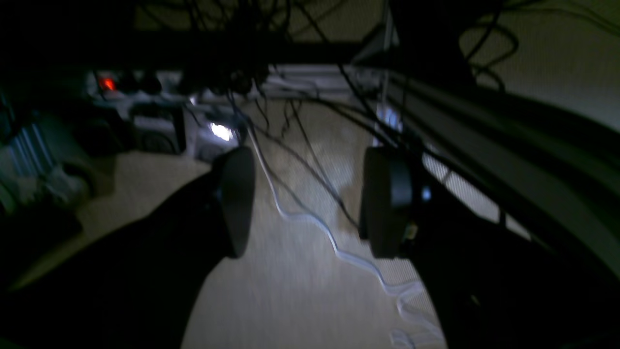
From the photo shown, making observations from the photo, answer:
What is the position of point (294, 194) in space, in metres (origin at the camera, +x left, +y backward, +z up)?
(0.061, -0.785, -0.050)

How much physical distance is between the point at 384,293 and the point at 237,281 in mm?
524

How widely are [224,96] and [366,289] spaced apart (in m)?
0.766

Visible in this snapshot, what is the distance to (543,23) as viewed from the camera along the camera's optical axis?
0.556 metres

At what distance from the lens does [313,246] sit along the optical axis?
853 mm

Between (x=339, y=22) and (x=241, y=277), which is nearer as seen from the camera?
(x=339, y=22)

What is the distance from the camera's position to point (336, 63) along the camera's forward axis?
616 mm

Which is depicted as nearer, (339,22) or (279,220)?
(339,22)

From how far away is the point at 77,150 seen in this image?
72.8 centimetres

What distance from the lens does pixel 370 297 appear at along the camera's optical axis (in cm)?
93.9

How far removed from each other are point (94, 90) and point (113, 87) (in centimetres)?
6.5

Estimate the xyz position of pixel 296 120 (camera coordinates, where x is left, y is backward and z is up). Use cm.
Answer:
(4.9, -68.3, 14.6)

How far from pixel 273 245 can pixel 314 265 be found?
15.6cm

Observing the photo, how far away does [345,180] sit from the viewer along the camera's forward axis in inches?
29.79

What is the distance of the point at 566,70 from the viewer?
593mm

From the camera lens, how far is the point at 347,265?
881 mm

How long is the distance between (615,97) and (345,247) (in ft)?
2.580

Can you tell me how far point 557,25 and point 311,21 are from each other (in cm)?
53.1

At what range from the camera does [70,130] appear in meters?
0.700

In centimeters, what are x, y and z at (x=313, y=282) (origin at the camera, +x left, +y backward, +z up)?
(0.7, -91.9, -36.6)
